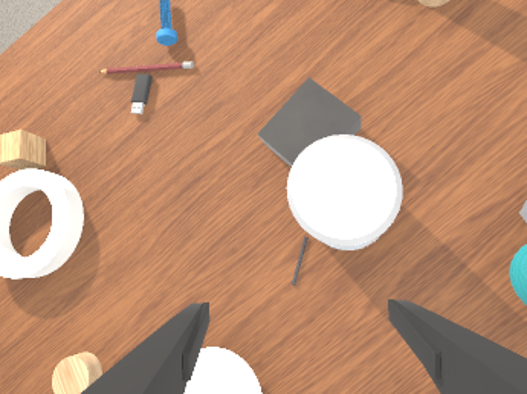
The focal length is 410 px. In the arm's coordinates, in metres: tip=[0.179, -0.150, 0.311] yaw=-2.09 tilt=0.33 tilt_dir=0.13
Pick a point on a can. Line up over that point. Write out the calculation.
Can: pixel (344, 191)
Spot straight below the gripper: (331, 282)
Offset right in the image: about 0.018 m
Offset up in the image: about 0.061 m
Image right, in the arm's axes = (cos(yaw), sin(yaw)) = (cos(-2.09), sin(-2.09)) = (-0.496, -0.868)
Image up, in the arm's axes = (-sin(yaw), cos(yaw)) = (0.868, -0.496)
Move = offset right * image right + offset up * image up = 0.018 * (-0.496, -0.868) + 0.061 * (0.868, -0.496) = (0.044, -0.046) m
Target = tip + move = (0.179, -0.150) + (0.044, -0.046) = (0.223, -0.196) m
Distance to move = sqrt(0.044^2 + (-0.046)^2) = 0.064 m
Lined up before moving (within 0.02 m)? 0.064 >= 0.02, so no
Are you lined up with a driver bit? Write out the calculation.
Driver bit: pixel (300, 260)
Spot straight below the gripper: (331, 282)
Offset right in the image: about -0.026 m
Offset up in the image: about 0.020 m
Image right, in the arm's axes = (cos(yaw), sin(yaw)) = (cos(-2.09), sin(-2.09)) = (-0.496, -0.868)
Image up, in the arm's axes = (-sin(yaw), cos(yaw)) = (0.868, -0.496)
Move = offset right * image right + offset up * image up = -0.026 * (-0.496, -0.868) + 0.020 * (0.868, -0.496) = (0.030, 0.013) m
Target = tip + move = (0.179, -0.150) + (0.030, 0.013) = (0.209, -0.137) m
Distance to move = sqrt(0.030^2 + 0.013^2) = 0.033 m
Lined up (within 0.02 m)? 0.033 >= 0.02, so no
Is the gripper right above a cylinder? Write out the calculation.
Cylinder: pixel (75, 376)
Spot straight below the gripper: (331, 282)
Offset right in the image: about -0.233 m
Offset up in the image: about -0.079 m
Image right, in the arm's axes = (cos(yaw), sin(yaw)) = (cos(-2.09), sin(-2.09)) = (-0.496, -0.868)
Image up, in the arm's axes = (-sin(yaw), cos(yaw)) = (0.868, -0.496)
Move = offset right * image right + offset up * image up = -0.233 * (-0.496, -0.868) + (-0.079) * (0.868, -0.496) = (0.047, 0.241) m
Target = tip + move = (0.179, -0.150) + (0.047, 0.241) = (0.226, 0.091) m
Distance to move = sqrt(0.047^2 + 0.241^2) = 0.246 m
Lined up (within 0.02 m)? 0.246 >= 0.02, so no
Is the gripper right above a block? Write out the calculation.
Block: pixel (307, 121)
Spot straight below the gripper: (331, 282)
Offset right in the image: about -0.009 m
Offset up in the image: about 0.137 m
Image right, in the arm's axes = (cos(yaw), sin(yaw)) = (cos(-2.09), sin(-2.09)) = (-0.496, -0.868)
Image up, in the arm's axes = (-sin(yaw), cos(yaw)) = (0.868, -0.496)
Move = offset right * image right + offset up * image up = -0.009 * (-0.496, -0.868) + 0.137 * (0.868, -0.496) = (0.123, -0.060) m
Target = tip + move = (0.179, -0.150) + (0.123, -0.060) = (0.302, -0.210) m
Distance to move = sqrt(0.123^2 + (-0.060)^2) = 0.137 m
Lined up (within 0.02 m)? 0.137 >= 0.02, so no
